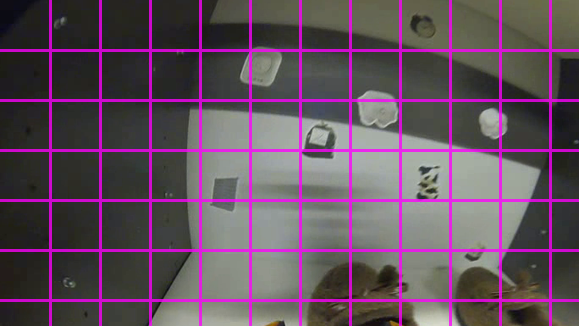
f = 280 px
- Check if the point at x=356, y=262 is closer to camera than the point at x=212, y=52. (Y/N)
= N
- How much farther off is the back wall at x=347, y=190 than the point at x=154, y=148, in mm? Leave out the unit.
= 92
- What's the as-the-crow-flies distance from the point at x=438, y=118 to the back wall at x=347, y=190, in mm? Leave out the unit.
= 160
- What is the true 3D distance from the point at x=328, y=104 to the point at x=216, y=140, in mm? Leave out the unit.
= 145
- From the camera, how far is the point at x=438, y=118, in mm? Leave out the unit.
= 306
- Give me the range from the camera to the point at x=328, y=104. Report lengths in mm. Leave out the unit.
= 315
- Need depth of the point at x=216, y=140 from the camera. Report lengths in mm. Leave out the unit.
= 334
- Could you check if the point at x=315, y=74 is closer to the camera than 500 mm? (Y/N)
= Y
